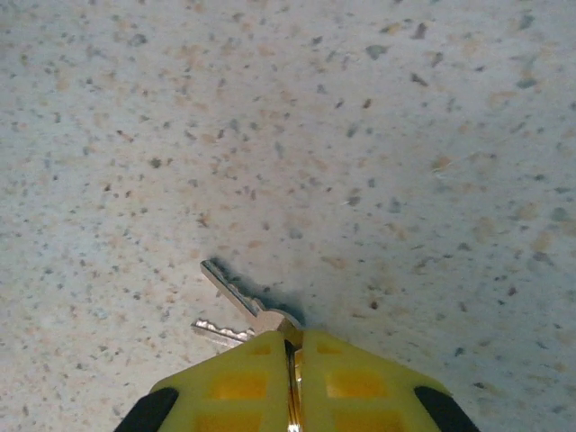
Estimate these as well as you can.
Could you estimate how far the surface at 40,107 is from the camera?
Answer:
12.5 cm
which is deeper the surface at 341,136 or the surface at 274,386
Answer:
the surface at 341,136
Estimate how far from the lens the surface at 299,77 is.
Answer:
8.8 cm
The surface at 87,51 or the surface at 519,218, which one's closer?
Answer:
the surface at 519,218
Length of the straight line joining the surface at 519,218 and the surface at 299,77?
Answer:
6.0 cm
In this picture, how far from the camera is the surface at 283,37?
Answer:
8.8 cm
